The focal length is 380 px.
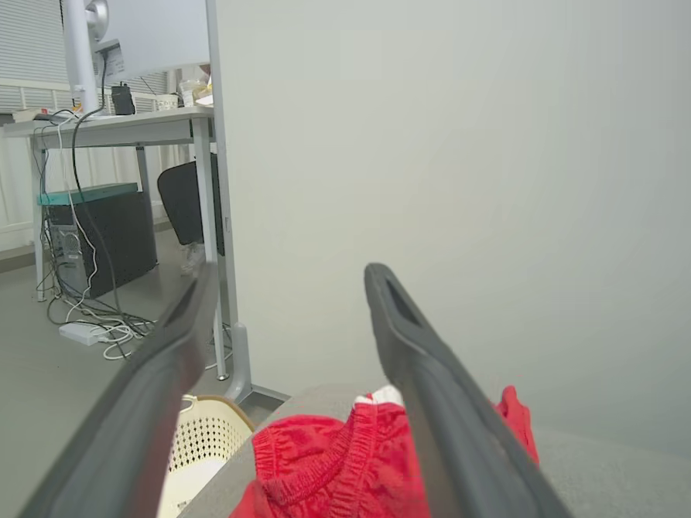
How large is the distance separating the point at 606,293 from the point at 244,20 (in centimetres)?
80.4

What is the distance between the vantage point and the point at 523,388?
2.299ft

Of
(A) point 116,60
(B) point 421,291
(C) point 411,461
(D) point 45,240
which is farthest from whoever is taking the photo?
(D) point 45,240

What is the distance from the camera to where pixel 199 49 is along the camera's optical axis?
0.94 metres

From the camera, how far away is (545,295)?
2.128 ft

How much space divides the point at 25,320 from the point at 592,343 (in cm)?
194.9

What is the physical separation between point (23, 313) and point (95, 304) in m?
0.33

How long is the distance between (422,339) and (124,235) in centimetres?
200.5

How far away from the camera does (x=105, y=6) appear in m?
1.03

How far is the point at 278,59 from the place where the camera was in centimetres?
71.4

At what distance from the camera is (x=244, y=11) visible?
714 millimetres

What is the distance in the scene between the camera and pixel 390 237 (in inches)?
28.48

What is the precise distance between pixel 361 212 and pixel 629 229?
1.347ft

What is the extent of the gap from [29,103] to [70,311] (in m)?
1.36

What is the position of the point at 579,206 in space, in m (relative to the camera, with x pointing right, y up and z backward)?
(0.348, 0.080, -0.599)

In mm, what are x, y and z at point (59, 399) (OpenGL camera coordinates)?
(-828, -411, -1007)

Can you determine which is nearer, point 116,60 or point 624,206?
point 624,206

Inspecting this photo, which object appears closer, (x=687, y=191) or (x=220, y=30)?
(x=687, y=191)

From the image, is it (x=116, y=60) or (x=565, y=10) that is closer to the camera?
(x=565, y=10)

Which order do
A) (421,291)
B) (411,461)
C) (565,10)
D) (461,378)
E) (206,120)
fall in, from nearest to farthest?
1. (461,378)
2. (411,461)
3. (565,10)
4. (421,291)
5. (206,120)

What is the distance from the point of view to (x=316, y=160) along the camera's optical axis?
0.74 m

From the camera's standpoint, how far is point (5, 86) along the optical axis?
5.950 feet

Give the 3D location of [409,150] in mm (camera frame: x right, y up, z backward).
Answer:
(110, 190, -669)
